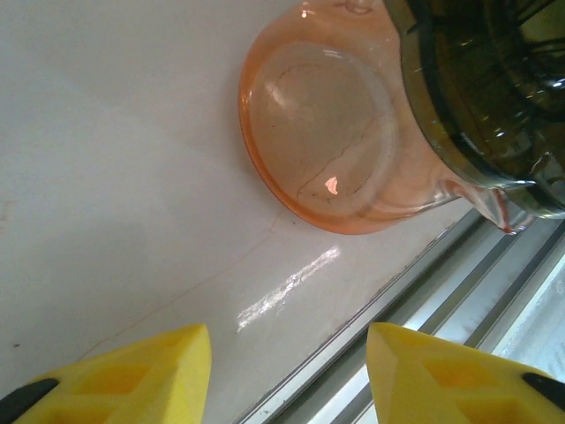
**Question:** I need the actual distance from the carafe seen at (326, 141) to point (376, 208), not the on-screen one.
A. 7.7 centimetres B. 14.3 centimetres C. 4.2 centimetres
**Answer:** C. 4.2 centimetres

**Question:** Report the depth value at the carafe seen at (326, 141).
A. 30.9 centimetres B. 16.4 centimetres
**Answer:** B. 16.4 centimetres

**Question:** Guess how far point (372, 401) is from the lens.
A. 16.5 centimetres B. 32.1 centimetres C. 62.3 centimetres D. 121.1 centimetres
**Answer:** A. 16.5 centimetres

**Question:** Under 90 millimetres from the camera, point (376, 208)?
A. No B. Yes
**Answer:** A. No

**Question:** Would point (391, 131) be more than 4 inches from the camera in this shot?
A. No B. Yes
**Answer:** B. Yes

